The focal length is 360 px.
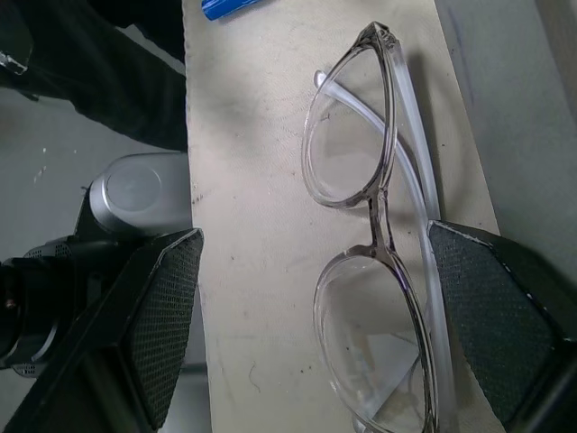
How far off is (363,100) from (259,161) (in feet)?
0.159

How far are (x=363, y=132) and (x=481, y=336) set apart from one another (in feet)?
0.254

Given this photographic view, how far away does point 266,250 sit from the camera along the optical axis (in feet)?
0.466

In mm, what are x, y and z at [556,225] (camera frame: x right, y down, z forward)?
(58, 2, 75)

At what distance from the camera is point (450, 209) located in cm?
10.5

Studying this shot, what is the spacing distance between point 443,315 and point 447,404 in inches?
0.93

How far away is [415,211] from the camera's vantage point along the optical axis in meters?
0.112

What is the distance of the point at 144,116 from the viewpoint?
747 millimetres

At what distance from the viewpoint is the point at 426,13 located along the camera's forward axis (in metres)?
0.115

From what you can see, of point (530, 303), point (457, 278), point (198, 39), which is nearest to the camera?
point (530, 303)

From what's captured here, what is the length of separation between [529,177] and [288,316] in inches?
3.47

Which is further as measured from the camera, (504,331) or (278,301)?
(278,301)

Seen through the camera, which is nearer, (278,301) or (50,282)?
(278,301)

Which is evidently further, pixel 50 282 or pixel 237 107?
pixel 50 282

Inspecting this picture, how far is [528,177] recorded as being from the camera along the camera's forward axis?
0.081 metres

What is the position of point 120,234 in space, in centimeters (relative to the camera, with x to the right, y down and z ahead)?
(-16.6, 1.9, 36.6)

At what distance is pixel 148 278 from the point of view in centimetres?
6.8

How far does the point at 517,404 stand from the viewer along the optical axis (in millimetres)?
65

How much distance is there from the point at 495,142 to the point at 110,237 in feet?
1.179

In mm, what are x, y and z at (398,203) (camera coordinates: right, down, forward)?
(37, -4, 116)

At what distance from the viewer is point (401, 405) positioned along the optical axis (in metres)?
0.110

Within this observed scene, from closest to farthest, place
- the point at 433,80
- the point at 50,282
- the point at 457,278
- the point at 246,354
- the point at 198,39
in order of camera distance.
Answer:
the point at 457,278
the point at 433,80
the point at 246,354
the point at 198,39
the point at 50,282

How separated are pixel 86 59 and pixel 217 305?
60.0 centimetres
